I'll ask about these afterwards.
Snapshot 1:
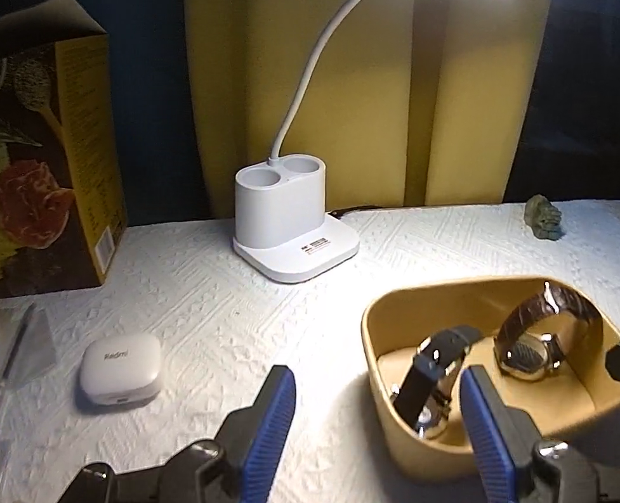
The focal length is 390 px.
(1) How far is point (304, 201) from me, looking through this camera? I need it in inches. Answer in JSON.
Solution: {"answer_in": 13.8}
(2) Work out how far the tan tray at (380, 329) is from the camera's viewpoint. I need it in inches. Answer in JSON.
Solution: {"answer_in": 9.2}
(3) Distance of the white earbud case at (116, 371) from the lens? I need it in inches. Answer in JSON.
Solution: {"answer_in": 8.5}
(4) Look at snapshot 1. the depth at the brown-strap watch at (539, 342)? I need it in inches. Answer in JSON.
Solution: {"answer_in": 9.3}
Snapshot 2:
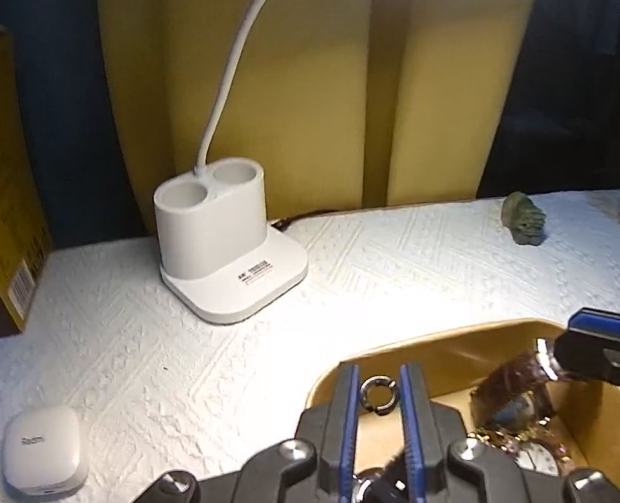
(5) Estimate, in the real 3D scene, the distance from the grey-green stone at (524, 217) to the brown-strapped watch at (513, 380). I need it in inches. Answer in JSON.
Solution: {"answer_in": 8.9}
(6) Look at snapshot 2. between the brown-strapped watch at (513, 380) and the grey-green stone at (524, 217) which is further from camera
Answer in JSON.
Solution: {"answer": "grey-green stone"}
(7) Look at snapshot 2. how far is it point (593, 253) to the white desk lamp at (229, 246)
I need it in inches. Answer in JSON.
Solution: {"answer_in": 14.2}
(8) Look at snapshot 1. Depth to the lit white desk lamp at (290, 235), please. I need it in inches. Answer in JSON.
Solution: {"answer_in": 14.0}
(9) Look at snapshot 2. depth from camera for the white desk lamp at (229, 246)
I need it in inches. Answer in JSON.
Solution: {"answer_in": 11.4}
